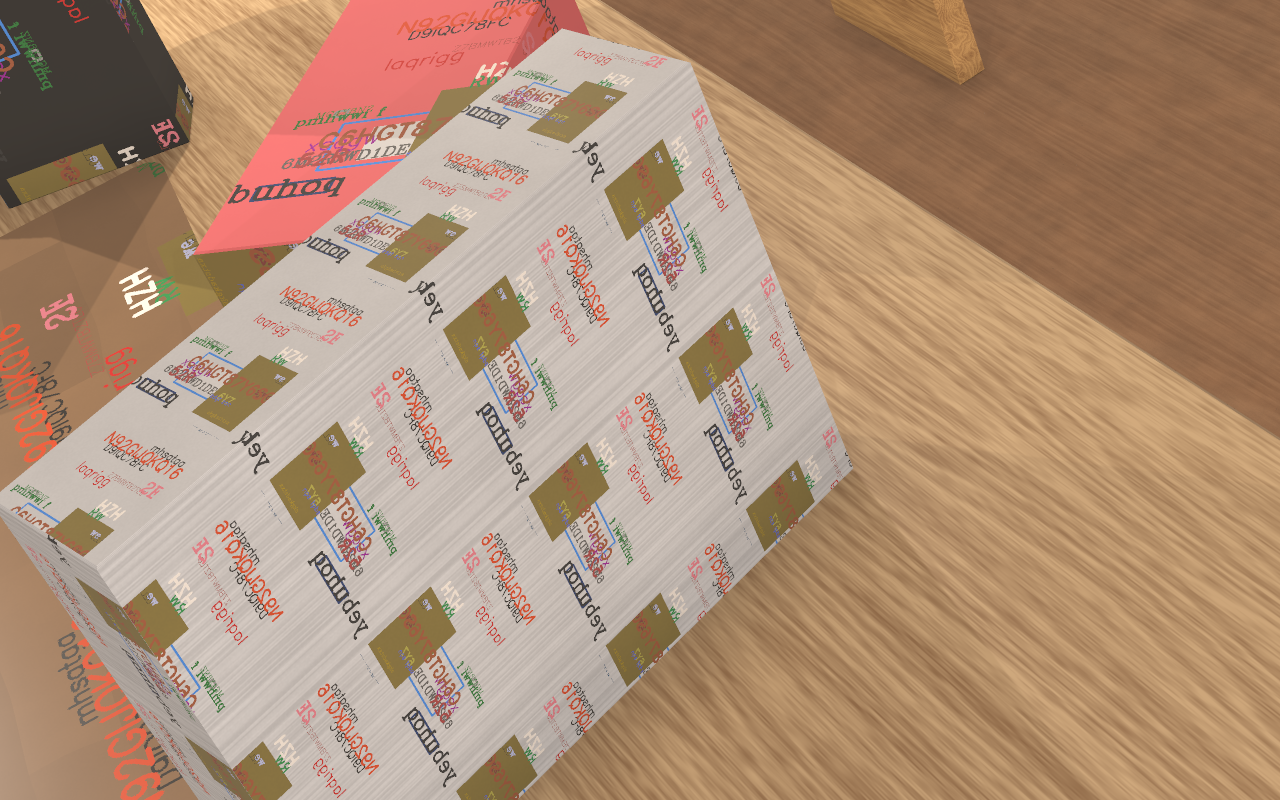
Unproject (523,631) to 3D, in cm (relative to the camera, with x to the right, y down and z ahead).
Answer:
(-3.4, 6.8, 73.5)

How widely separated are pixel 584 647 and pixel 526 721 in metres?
0.029

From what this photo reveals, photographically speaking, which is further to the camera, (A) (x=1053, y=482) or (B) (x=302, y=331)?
(A) (x=1053, y=482)

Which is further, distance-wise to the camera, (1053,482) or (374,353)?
(1053,482)

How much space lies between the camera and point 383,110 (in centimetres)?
97.0

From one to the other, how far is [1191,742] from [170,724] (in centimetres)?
28.3

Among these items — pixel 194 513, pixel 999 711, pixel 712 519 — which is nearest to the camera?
pixel 194 513

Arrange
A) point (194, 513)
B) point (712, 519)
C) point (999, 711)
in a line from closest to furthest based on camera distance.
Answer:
point (194, 513)
point (999, 711)
point (712, 519)

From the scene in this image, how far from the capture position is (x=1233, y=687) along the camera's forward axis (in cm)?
69.1

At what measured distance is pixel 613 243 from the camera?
716mm

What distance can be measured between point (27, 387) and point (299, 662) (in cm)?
39.3

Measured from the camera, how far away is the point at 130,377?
3.315 feet

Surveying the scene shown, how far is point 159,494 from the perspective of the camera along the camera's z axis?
0.645 metres

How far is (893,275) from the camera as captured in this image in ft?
2.905

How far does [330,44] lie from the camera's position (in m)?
1.028

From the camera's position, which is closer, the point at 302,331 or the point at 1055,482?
the point at 302,331

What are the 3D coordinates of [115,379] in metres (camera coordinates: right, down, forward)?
(-0.214, -0.008, 1.013)

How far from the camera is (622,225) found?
0.717 meters

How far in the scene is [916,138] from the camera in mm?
2510

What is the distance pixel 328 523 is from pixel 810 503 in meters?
0.190

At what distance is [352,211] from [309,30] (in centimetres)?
49.2

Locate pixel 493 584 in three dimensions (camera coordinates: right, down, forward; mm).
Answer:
(-43, 54, 722)

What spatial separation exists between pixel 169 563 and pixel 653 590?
6.96 inches
